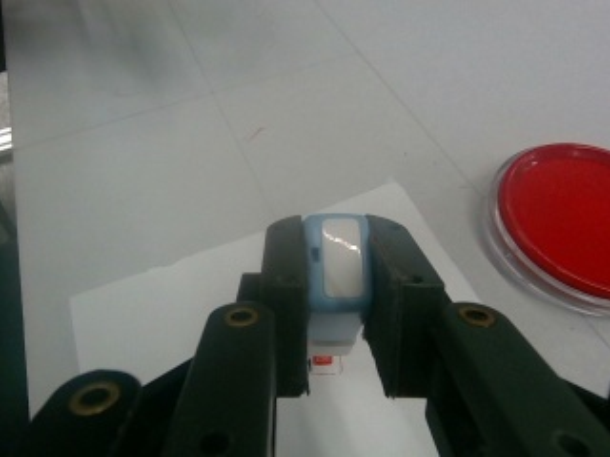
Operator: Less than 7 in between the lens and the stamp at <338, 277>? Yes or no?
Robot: yes
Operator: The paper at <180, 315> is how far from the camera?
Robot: The distance between the camera and the paper at <180, 315> comes out to 6.3 in.
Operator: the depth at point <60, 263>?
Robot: In this image, the depth of point <60, 263> is roughly 6.7 in.
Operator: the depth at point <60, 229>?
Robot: The image puts point <60, 229> at a depth of 7.1 in.
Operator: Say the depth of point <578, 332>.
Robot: Looking through the camera, point <578, 332> is about 6.2 in away.
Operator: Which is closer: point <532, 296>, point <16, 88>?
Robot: Of point <532, 296> and point <16, 88>, nearest the camera position is point <532, 296>.
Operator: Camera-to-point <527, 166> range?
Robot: Point <527, 166> lies at roughly 7.2 in from the camera.
